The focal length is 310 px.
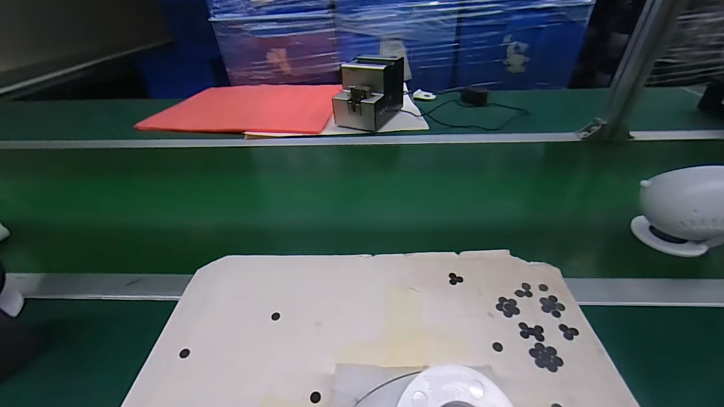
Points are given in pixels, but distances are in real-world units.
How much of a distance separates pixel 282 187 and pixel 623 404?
1.238 meters

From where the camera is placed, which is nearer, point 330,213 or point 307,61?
point 307,61

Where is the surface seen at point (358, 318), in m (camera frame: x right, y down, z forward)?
(-0.004, 0.139, 0.375)

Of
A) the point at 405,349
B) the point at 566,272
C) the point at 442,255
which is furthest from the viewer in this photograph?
the point at 566,272

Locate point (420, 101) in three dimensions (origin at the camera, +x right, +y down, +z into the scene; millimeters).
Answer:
(188, -325, 990)

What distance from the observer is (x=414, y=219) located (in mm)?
1273

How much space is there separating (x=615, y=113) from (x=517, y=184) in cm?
37.0

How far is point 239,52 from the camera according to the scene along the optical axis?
111.1cm

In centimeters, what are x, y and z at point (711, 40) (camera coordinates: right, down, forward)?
(122.5, -57.0, 108.7)

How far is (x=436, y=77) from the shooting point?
3.644 ft

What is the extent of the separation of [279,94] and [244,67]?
6.00 inches

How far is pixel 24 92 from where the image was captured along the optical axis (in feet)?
4.631

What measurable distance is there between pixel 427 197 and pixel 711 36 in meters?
1.131

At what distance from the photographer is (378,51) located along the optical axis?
107.9 centimetres

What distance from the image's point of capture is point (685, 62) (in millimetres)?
1083

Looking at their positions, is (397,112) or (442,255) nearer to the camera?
(442,255)

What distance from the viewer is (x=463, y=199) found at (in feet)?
3.855

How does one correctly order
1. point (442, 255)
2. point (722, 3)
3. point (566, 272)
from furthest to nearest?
point (722, 3) > point (566, 272) > point (442, 255)

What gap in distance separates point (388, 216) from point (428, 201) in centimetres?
17.4

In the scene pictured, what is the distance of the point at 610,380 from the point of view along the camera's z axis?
0.305 metres

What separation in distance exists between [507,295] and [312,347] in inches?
9.67

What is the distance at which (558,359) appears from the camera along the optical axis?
1.065ft

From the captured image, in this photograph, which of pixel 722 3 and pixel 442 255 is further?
pixel 722 3
